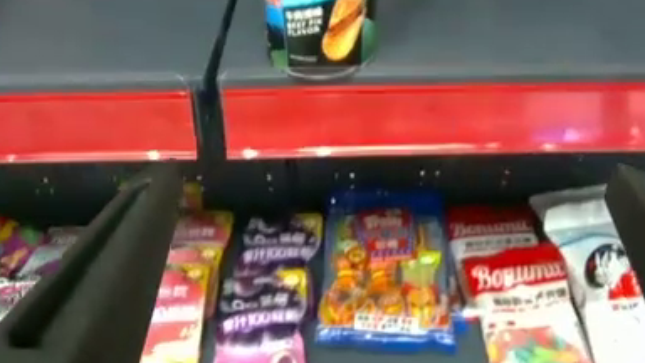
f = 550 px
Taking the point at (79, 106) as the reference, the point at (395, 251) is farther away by 0.356 m.
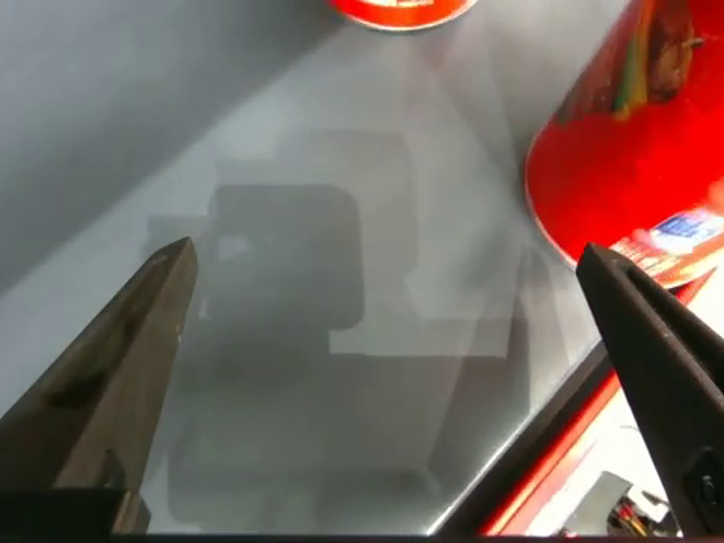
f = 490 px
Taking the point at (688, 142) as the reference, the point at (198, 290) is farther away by 0.057 m.
